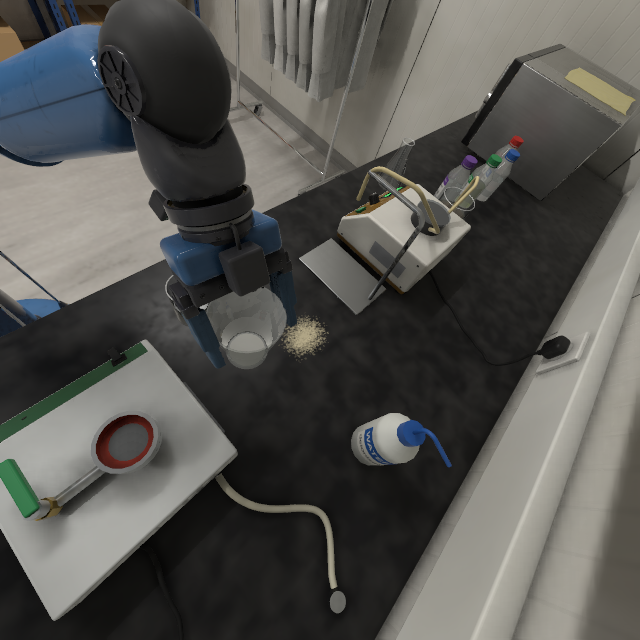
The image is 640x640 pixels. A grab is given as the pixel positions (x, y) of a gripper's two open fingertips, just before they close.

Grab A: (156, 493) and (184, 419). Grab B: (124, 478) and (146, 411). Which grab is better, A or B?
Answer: B

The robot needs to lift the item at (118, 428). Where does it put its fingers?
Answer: [[116, 480], [154, 410]]

